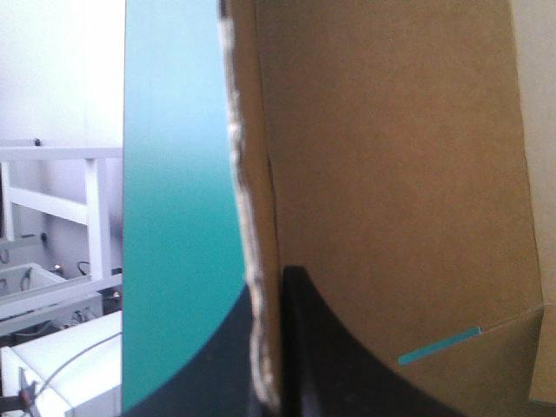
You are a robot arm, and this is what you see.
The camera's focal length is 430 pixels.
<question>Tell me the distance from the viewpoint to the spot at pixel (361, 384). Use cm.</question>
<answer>6.6 cm</answer>
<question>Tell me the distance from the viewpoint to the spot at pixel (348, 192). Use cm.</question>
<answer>17.7 cm</answer>
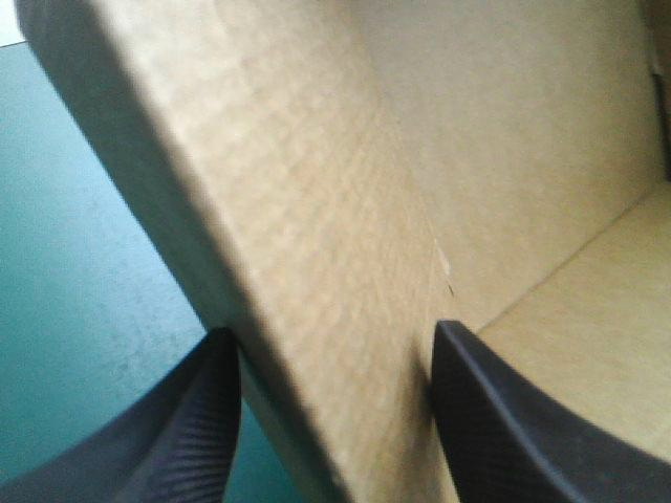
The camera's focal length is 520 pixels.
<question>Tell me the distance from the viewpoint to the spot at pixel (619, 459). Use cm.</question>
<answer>6.6 cm</answer>
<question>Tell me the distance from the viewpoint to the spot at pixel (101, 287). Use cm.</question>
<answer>39.9 cm</answer>
